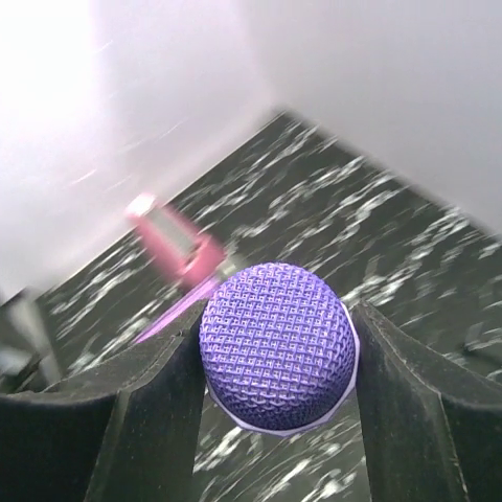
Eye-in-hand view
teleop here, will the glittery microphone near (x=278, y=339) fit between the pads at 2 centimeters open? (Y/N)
N
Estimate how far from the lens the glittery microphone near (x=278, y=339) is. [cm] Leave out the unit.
11.8
